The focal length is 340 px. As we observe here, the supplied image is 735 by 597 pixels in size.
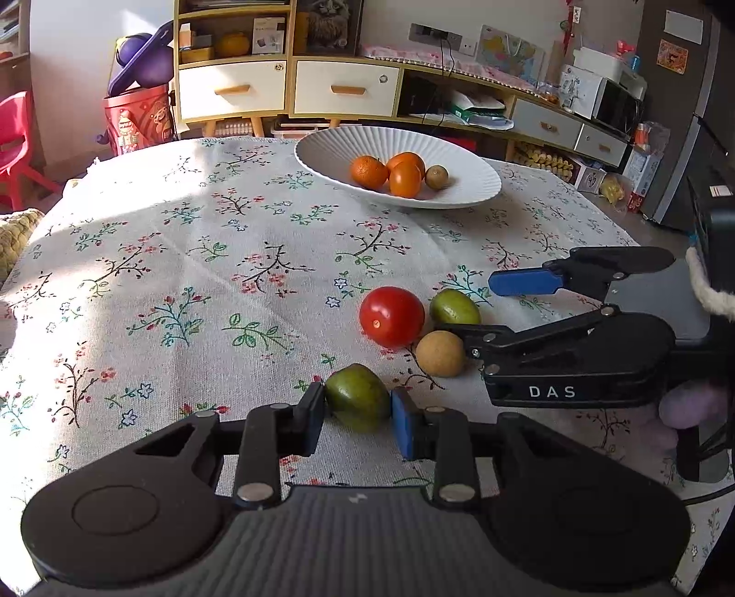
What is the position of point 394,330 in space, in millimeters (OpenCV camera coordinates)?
(19, 8, 181)

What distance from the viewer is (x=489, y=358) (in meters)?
0.154

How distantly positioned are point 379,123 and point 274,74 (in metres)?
0.472

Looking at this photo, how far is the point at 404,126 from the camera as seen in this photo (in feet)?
3.957

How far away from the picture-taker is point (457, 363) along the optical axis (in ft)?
0.580

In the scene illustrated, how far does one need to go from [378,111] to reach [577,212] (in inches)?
35.90

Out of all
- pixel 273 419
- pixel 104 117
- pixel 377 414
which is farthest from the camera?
pixel 104 117

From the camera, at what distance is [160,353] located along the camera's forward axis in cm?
16.8

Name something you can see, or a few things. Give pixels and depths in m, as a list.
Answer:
- red tomato (392, 316): 0.181 m
- lighter green lime (454, 309): 0.196 m
- dark green fruit (359, 398): 0.142 m
- small tan fruit (440, 353): 0.176 m
- white ribbed plate (331, 154): 0.337 m

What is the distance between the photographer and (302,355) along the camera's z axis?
184 millimetres

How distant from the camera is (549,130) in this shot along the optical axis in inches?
49.11

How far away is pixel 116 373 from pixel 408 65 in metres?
1.270

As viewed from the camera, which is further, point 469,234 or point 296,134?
point 296,134

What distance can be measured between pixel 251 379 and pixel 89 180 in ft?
1.189

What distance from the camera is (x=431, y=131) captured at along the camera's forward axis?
123.1cm

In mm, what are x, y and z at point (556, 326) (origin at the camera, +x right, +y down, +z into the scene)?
(90, 5, 136)

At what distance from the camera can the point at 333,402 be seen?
0.484 ft

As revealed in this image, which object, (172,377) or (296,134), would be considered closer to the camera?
(172,377)
